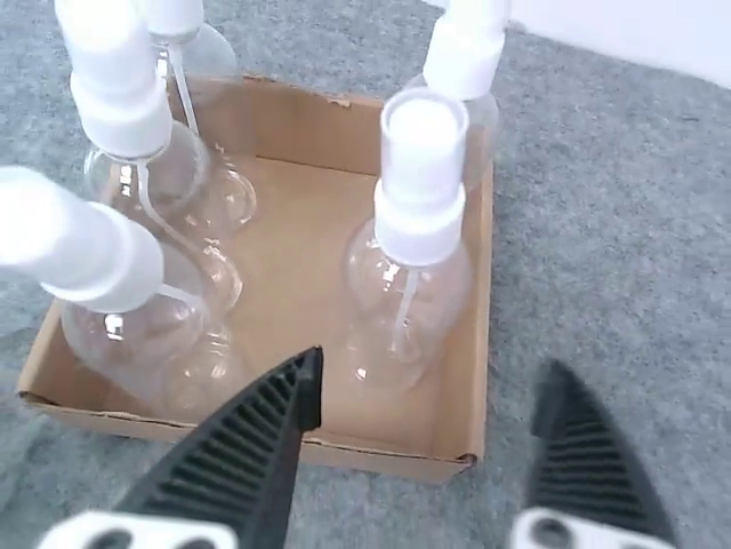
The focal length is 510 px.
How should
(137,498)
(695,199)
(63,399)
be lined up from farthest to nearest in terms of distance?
(695,199) → (63,399) → (137,498)

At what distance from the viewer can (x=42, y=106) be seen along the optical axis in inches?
13.38

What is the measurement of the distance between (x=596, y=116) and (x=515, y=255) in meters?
0.16

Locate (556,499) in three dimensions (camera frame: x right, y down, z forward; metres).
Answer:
(0.032, 0.039, 0.091)

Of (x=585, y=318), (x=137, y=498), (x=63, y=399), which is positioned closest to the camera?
(x=137, y=498)

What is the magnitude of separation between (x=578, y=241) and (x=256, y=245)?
0.22 metres

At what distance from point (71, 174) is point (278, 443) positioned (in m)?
0.29

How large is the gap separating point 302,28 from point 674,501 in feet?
1.35

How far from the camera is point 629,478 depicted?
0.299ft

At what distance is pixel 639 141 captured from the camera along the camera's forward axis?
0.41m

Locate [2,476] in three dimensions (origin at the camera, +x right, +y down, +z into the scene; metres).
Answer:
(-0.177, 0.095, 0.242)

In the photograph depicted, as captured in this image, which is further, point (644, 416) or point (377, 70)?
point (377, 70)

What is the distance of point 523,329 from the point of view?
0.32 meters

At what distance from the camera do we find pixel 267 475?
3.66 inches

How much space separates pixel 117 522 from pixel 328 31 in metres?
0.41

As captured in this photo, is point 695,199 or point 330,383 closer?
point 330,383

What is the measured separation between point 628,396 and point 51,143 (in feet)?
1.27

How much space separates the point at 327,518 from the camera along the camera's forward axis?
0.25 meters

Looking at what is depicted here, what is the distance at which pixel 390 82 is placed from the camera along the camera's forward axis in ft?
1.32

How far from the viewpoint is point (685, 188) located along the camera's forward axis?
0.39 metres

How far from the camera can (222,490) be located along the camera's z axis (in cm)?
8.8

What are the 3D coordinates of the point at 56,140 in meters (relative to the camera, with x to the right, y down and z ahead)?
(-0.204, -0.086, 0.330)

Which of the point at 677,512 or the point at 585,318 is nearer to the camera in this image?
the point at 677,512
